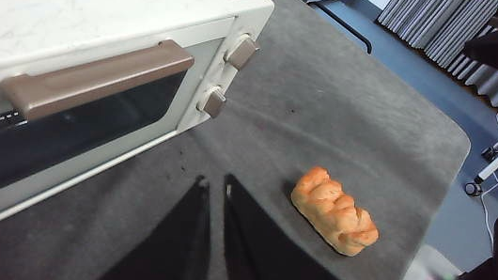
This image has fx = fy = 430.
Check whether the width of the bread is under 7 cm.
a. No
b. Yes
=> b. Yes
